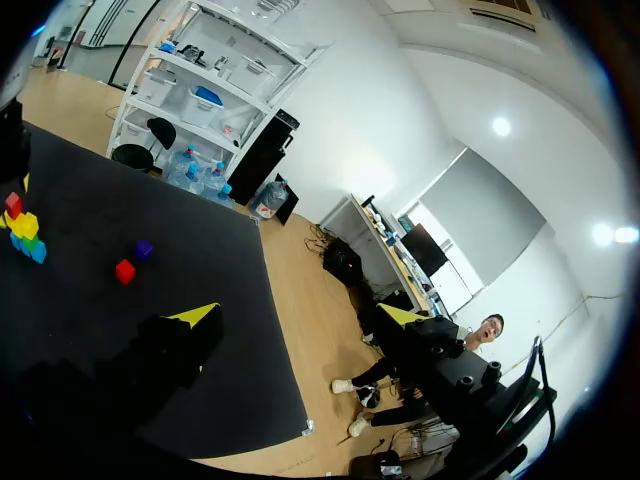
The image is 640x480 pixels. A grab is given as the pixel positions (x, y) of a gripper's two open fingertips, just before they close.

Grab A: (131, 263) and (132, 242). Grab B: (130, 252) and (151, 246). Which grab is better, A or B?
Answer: B

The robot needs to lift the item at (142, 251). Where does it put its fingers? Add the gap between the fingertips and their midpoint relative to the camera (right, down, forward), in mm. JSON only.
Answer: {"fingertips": [[130, 249], [155, 256]], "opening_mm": 61, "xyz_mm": [-342, 43, 345]}

